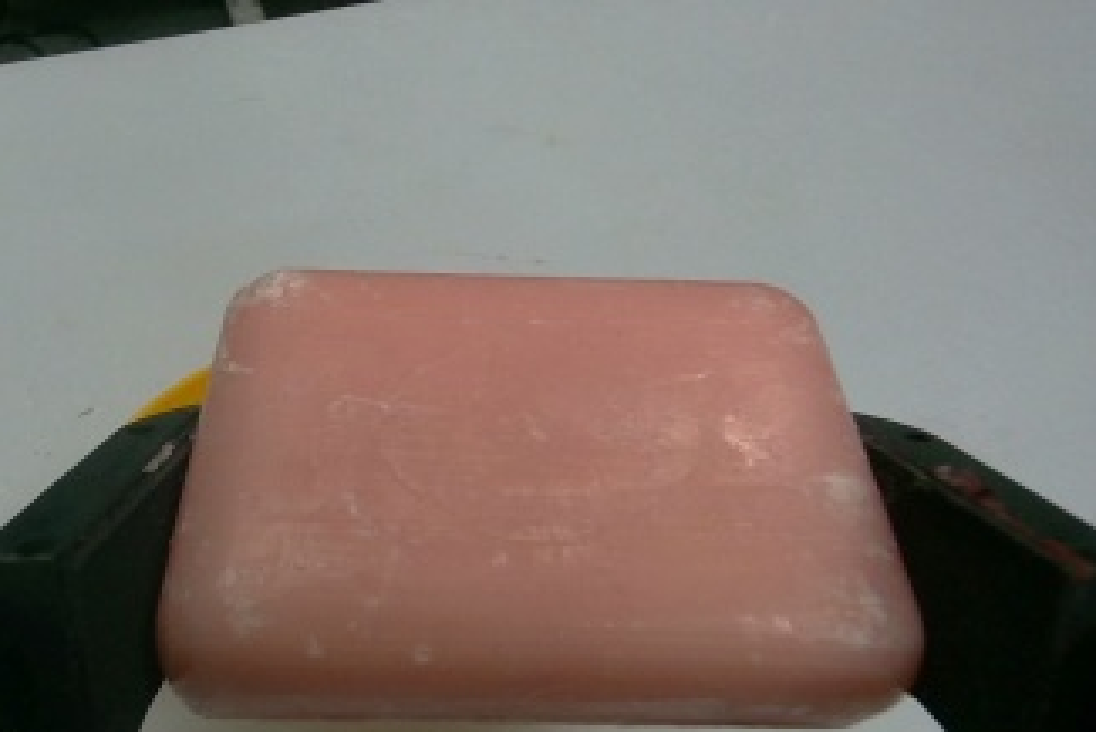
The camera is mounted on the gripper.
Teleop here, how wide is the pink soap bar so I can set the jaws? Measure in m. 0.048 metres
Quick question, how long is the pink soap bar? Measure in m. 0.072 metres
